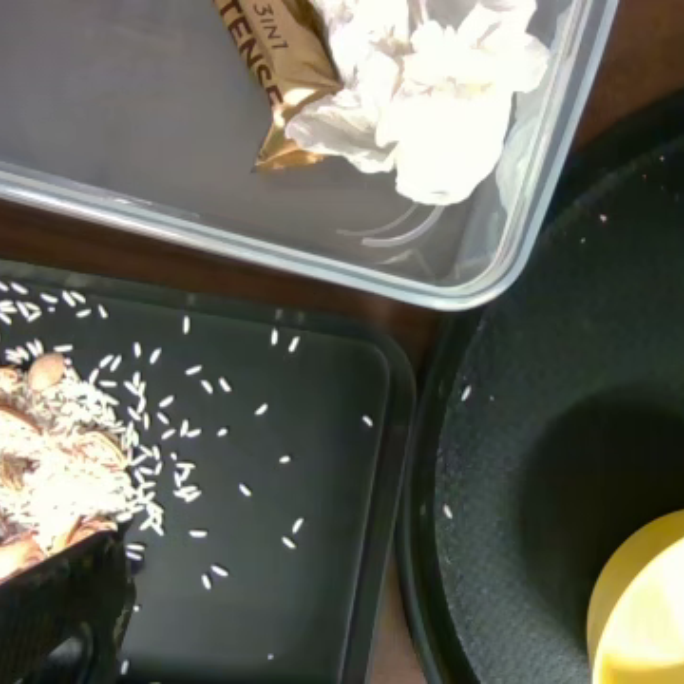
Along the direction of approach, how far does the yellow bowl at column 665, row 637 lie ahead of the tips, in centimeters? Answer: About 11.0cm, forward only.
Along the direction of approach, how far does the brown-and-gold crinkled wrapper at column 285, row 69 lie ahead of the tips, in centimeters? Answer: About 16.2cm, forward only.
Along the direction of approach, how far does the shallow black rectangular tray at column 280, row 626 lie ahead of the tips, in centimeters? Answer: About 10.9cm, forward only.
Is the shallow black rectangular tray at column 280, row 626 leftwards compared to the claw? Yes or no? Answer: Yes.
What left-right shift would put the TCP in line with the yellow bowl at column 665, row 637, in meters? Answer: It's 0.099m right.
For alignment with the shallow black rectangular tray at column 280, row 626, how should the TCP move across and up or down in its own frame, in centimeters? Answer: It's 6.5cm left and 14.8cm down.
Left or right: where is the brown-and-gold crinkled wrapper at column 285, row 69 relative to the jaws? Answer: Left, as far as I can tell.
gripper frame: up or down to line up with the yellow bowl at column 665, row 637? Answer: It's down.
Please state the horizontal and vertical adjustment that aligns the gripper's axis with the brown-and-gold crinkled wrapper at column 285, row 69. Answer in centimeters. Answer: It's 5.2cm left and 6.4cm up.
